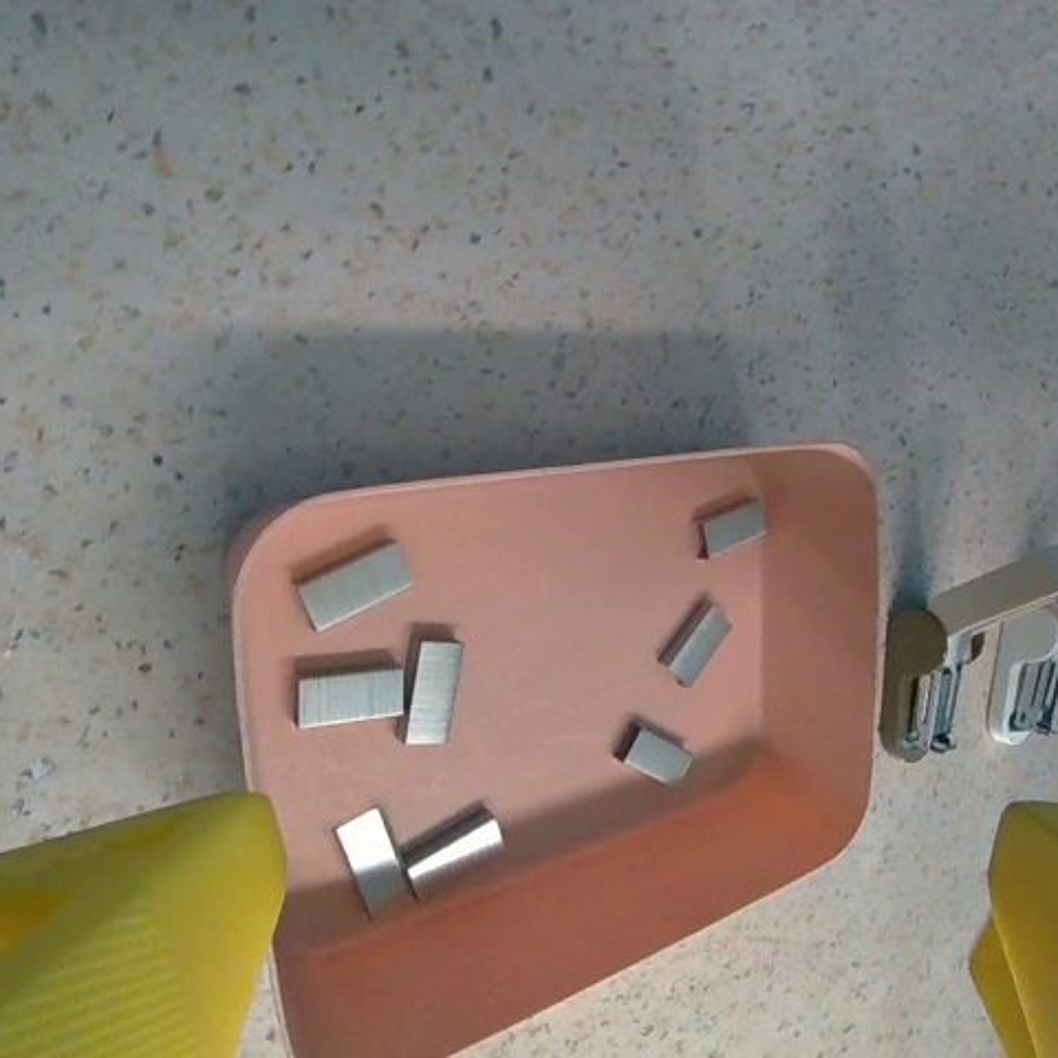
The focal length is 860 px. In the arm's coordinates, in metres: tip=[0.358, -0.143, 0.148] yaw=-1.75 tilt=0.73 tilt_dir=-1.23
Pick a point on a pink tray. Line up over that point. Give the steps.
Pink tray: pixel (644, 882)
Going straight down, the gripper lands at: (287, 614)
Offset right in the picture: about 0.093 m
Offset up in the picture: about -0.090 m
Picture right, in the arm's axes = (cos(yaw), sin(yaw)) = (cos(-1.75), sin(-1.75)) = (-0.178, -0.984)
Picture up, in the arm's axes = (-sin(yaw), cos(yaw)) = (0.984, -0.178)
Move = offset right * picture right + offset up * picture up = 0.093 * (-0.178, -0.984) + (-0.090) * (0.984, -0.178) = (-0.105, -0.075) m
Goal = tip + move = (0.358, -0.143) + (-0.105, -0.075) = (0.253, -0.218) m
Length of the move = sqrt((-0.105)^2 + (-0.075)^2) = 0.129 m
Lined up before moving (within 0.02 m)? 0.129 >= 0.02, so no
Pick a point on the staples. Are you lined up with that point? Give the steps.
Staples: pixel (353, 587)
Going straight down, the gripper lands at: (287, 614)
Offset right in the picture: about 0.015 m
Offset up in the picture: about 0.006 m
Picture right, in the arm's axes = (cos(yaw), sin(yaw)) = (cos(-1.75), sin(-1.75)) = (-0.178, -0.984)
Picture up, in the arm's axes = (-sin(yaw), cos(yaw)) = (0.984, -0.178)
Move = offset right * picture right + offset up * picture up = 0.015 * (-0.178, -0.984) + 0.006 * (0.984, -0.178) = (0.003, -0.016) m
Goal = tip + move = (0.358, -0.143) + (0.003, -0.016) = (0.361, -0.159) m
Length of the move = sqrt(0.003^2 + (-0.016)^2) = 0.016 m
Lined up (within 0.02 m)? 0.016 < 0.02, so yes
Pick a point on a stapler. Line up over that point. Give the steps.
Stapler: pixel (955, 664)
Going straight down, the gripper lands at: (287, 614)
Offset right in the picture: about 0.242 m
Offset up in the picture: about -0.051 m
Picture right, in the arm's axes = (cos(yaw), sin(yaw)) = (cos(-1.75), sin(-1.75)) = (-0.178, -0.984)
Picture up, in the arm's axes = (-sin(yaw), cos(yaw)) = (0.984, -0.178)
Move = offset right * picture right + offset up * picture up = 0.242 * (-0.178, -0.984) + (-0.051) * (0.984, -0.178) = (-0.093, -0.229) m
Goal = tip + move = (0.358, -0.143) + (-0.093, -0.229) = (0.265, -0.372) m
Length of the move = sqrt((-0.093)^2 + (-0.229)^2) = 0.247 m
Lined up before moving (within 0.02 m)? 0.247 >= 0.02, so no
